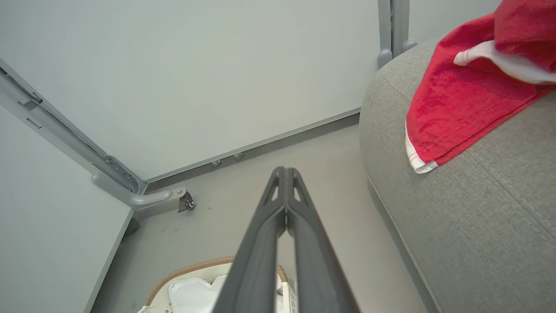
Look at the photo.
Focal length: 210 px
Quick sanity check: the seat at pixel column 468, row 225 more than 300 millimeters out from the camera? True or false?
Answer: False.
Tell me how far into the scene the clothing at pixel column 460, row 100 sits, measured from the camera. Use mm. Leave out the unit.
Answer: 219
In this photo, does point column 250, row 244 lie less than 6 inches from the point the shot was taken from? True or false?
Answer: True.
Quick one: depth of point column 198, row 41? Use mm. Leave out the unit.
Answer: 540
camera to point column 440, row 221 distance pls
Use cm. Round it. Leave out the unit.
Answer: 22
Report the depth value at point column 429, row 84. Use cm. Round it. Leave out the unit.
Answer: 23
